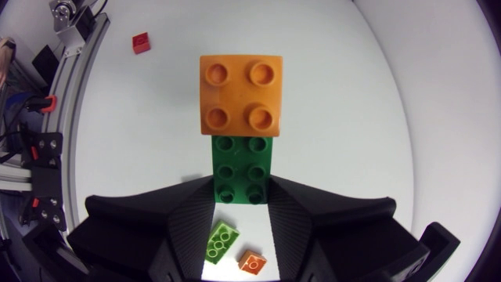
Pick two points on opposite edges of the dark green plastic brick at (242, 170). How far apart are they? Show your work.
Physical span ≈ 3.1 cm
Opposite edges: (213, 169), (269, 171)
Span in pixels = sqrt((269 - 213)^2 + (171 - 169)^2) = 56 px
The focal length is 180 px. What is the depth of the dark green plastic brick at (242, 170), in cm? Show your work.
Depth = focal length * physical span / span in pixels = 180 * 3.1 / 56 = 10.0 cm
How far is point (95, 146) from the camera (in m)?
0.21
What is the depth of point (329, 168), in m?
0.30
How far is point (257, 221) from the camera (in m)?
0.25
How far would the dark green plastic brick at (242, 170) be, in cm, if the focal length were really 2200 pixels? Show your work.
Depth = focal length * physical span / span in pixels = 2200 * 3.1 / 56 = 121.8 cm
